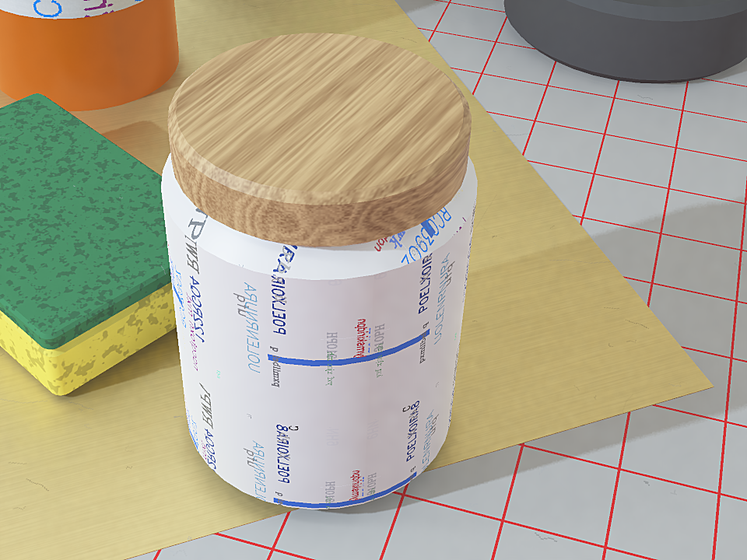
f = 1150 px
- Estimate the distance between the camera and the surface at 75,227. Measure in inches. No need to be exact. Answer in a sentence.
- The camera sees the surface at 75,227 at a depth of 14 inches.
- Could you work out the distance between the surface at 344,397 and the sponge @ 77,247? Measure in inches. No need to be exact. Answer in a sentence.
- The distance from the surface at 344,397 to the sponge @ 77,247 is 5 inches.
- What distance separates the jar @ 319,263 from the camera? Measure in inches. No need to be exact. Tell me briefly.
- The jar @ 319,263 lies at roughly 10 inches from the camera.
